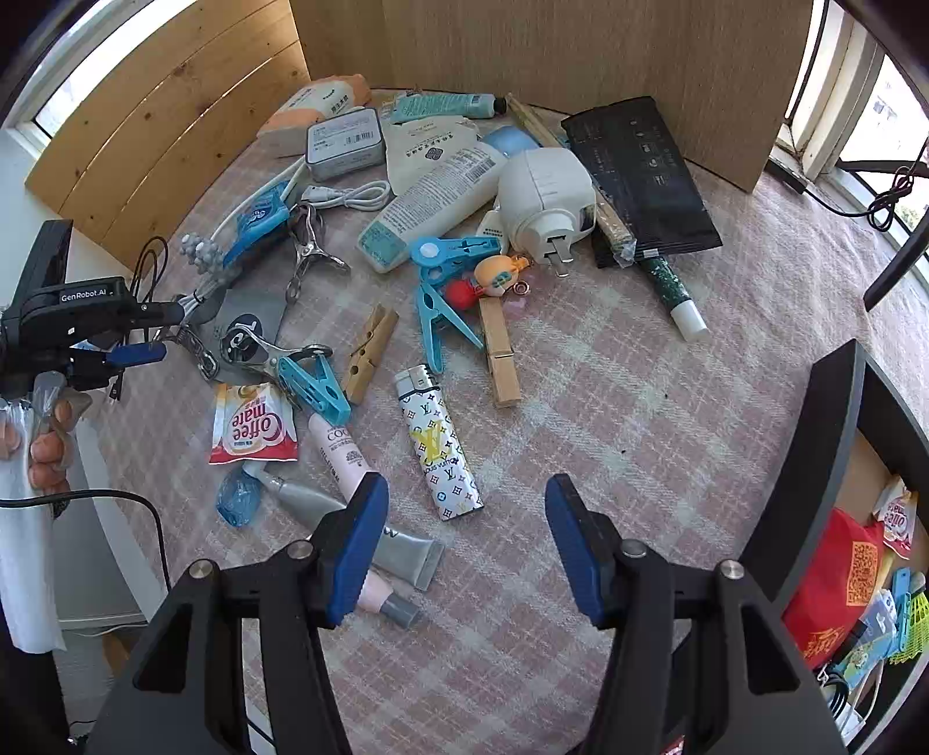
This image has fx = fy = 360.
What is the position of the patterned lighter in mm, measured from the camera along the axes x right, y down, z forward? [-13, 31, 174]
